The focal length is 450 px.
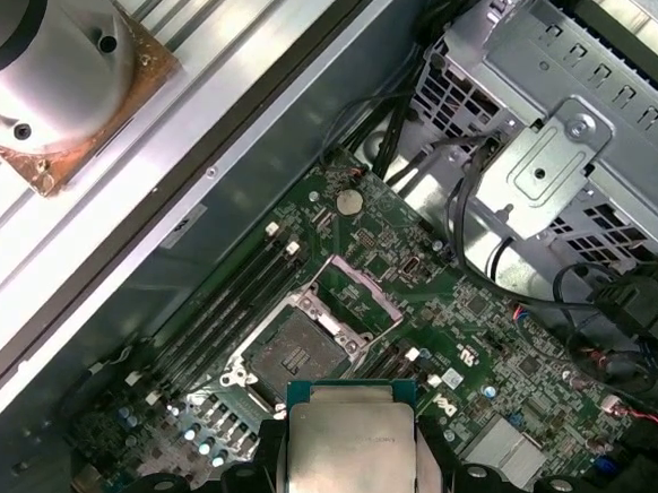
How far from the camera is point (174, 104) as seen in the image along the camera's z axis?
0.372m

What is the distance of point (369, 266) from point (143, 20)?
0.927 feet

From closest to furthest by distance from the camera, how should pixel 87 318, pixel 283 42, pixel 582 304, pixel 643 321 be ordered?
pixel 87 318, pixel 643 321, pixel 582 304, pixel 283 42

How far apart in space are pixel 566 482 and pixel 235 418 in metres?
0.267

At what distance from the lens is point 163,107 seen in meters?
0.372

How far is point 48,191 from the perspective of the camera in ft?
1.169

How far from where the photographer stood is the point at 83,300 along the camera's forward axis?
0.188 m

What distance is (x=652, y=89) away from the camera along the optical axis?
0.267m

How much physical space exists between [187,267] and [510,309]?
9.23 inches

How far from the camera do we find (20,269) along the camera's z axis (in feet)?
1.168

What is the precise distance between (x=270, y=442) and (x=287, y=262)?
0.695 feet

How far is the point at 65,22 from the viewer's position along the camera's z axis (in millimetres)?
302

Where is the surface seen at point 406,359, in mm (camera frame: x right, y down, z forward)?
(56, 81, 323)

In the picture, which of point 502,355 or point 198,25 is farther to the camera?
point 198,25

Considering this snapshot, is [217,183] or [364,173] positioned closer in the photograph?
[217,183]

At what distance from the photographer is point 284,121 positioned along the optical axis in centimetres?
20.9

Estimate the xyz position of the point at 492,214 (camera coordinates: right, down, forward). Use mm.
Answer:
(95, -19, 263)

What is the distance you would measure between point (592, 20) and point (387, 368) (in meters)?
0.258

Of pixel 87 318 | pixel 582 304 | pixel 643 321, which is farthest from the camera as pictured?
pixel 582 304

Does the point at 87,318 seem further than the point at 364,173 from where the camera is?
No

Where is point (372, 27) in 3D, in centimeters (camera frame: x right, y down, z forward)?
(2.0, -10.2, 21.2)

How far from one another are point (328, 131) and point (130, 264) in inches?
6.81

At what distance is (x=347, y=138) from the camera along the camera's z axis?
1.193ft
